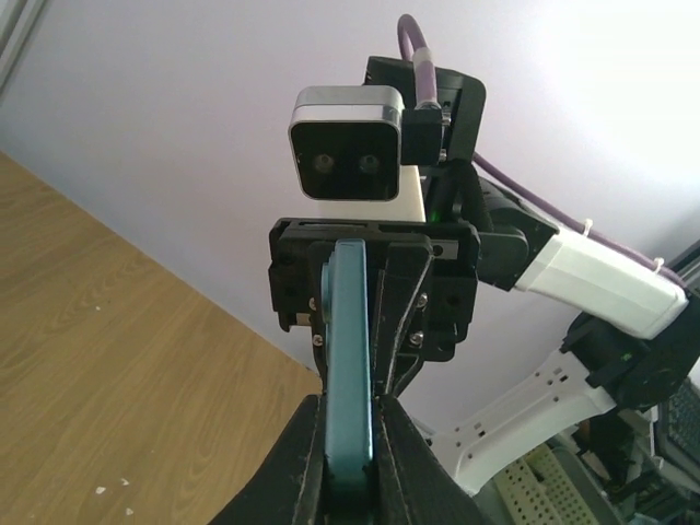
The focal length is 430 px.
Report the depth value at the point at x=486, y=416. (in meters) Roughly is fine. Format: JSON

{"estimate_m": 0.48}

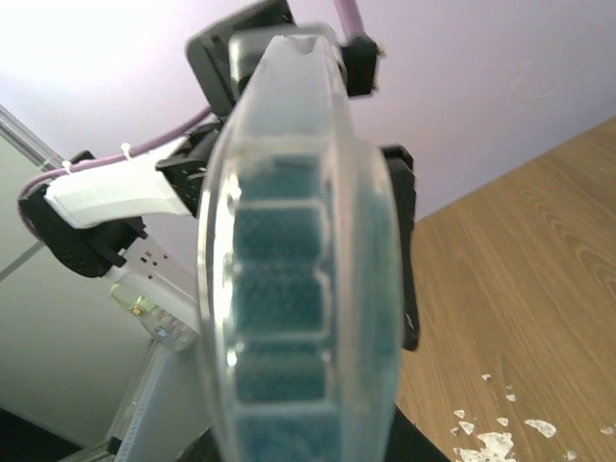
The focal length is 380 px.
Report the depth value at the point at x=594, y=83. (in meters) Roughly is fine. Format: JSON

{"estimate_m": 0.63}

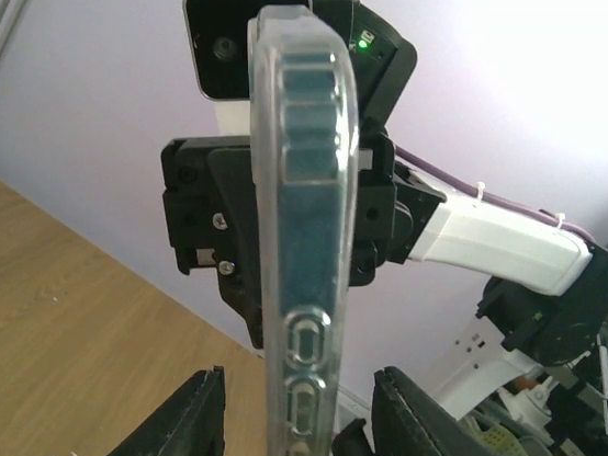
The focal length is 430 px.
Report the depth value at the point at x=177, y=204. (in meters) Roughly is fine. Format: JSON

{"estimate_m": 0.19}

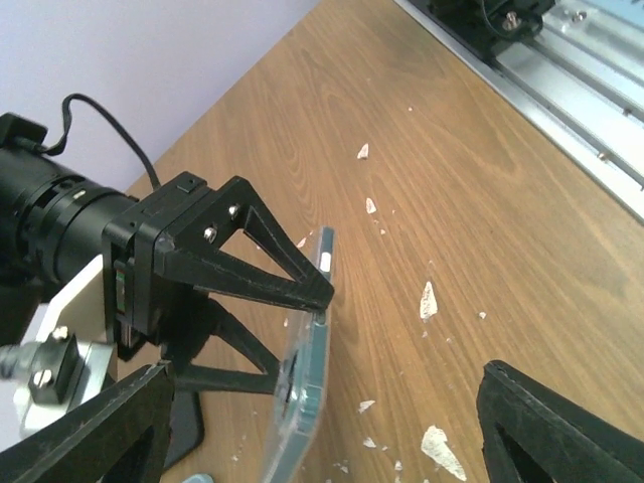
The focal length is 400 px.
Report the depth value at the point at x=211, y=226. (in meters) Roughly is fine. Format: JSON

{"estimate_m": 0.18}

